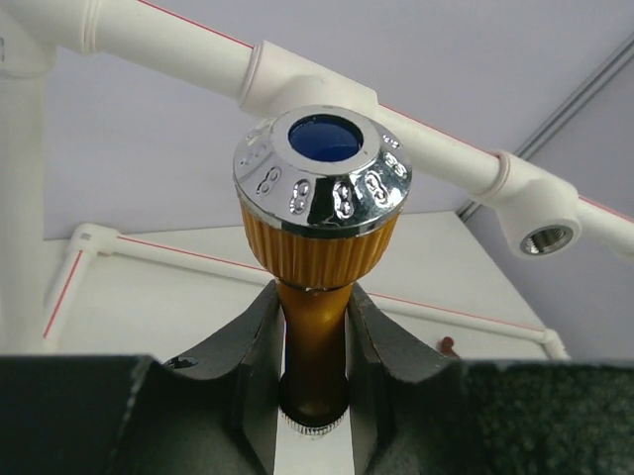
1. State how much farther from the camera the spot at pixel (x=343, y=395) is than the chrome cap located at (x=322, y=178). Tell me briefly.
Just about 1.5 inches.
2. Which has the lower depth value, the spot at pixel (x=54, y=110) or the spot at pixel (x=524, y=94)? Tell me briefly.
It looks like the spot at pixel (x=54, y=110) is nearer.
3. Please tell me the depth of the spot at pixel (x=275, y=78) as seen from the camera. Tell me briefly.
Estimated at 6.6 inches.
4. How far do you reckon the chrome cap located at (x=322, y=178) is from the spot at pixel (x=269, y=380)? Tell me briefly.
It's about 2.0 inches.
